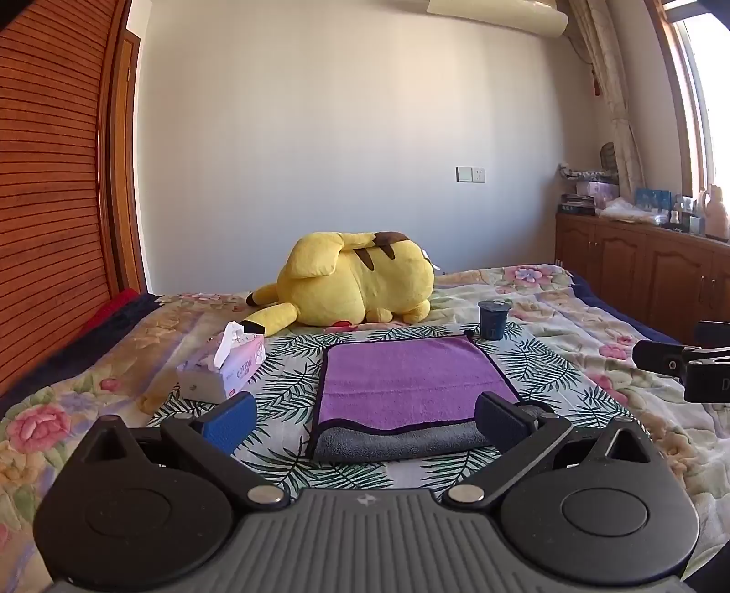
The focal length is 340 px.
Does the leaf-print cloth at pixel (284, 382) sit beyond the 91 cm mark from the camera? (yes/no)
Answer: no
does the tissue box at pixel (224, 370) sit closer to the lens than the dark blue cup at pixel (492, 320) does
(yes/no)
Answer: yes
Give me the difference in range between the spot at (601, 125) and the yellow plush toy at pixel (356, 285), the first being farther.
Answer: 75.7 cm
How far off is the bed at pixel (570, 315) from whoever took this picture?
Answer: 78.9 cm
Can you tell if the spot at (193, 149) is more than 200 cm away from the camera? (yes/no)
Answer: no
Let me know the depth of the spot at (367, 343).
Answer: 63.7 cm
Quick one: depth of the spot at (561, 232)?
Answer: 174.9 cm
